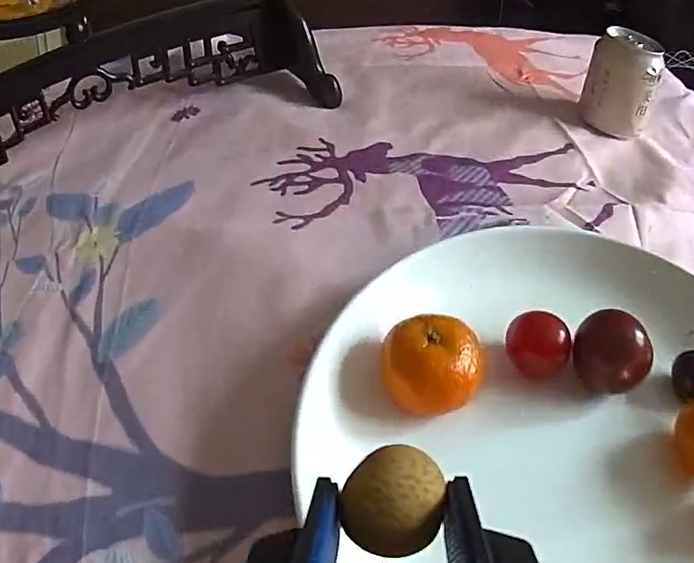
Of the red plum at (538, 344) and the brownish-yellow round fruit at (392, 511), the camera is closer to the brownish-yellow round fruit.
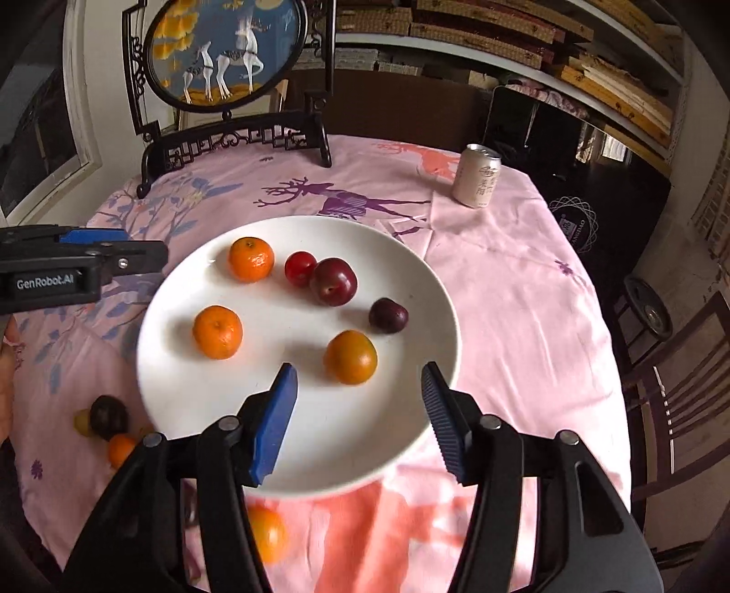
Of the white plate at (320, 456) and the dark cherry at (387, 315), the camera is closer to the white plate.
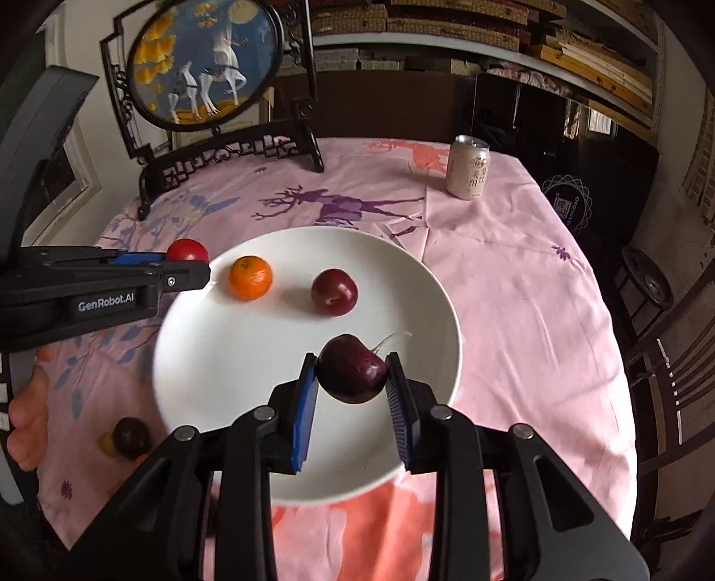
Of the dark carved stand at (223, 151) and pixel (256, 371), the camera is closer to pixel (256, 371).
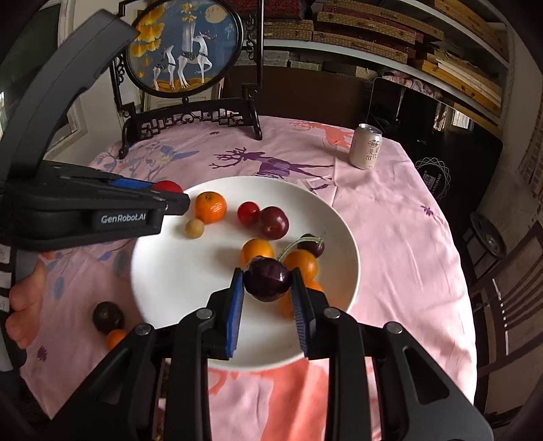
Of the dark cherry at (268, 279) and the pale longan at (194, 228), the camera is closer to the dark cherry.
